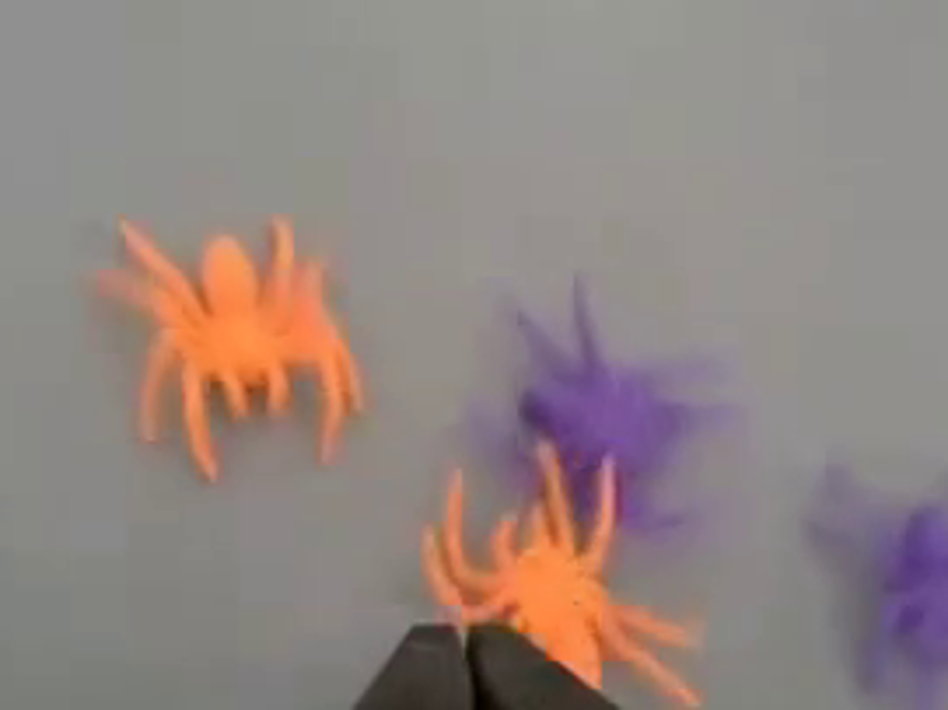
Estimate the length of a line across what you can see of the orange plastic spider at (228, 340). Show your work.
True size ≈ 2.1 cm
Opposite edges: (148, 363), (326, 314)
Apparent size = √((326 − 148)² + (363 − 314)²) = 185 px
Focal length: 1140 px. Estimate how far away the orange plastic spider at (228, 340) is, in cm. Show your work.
Depth = focal length × true size ÷ apparent size = 1140 × 2.1 ÷ 185 = 12.9 cm
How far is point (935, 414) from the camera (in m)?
0.14
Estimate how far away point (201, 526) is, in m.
0.12
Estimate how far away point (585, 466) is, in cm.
13.1
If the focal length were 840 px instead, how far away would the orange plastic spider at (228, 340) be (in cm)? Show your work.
Depth = focal length × true size ÷ apparent size = 840 × 2.1 ÷ 185 = 9.5 cm
